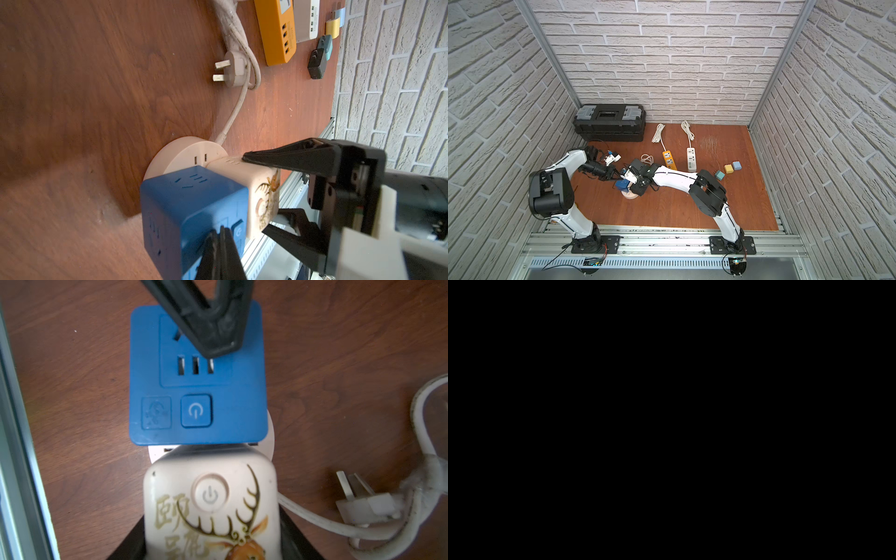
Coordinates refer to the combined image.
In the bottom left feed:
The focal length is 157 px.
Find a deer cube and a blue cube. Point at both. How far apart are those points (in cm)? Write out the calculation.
Deer cube: pixel (210, 498), depth ~ 6.0 cm
Blue cube: pixel (199, 405), depth ~ 7.0 cm
Offset in the image plane ~ 3.4 cm
Depth offset = 7.0 - 6.0 = 1.0 cm
Distance = sqrt(offset in the image plane**2 + depth offset**2) = sqrt(3.4**2 + 1.0**2) = 3.5 cm
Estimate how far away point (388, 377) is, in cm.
14.5
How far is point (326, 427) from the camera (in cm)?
14.5
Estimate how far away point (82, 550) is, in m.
0.15
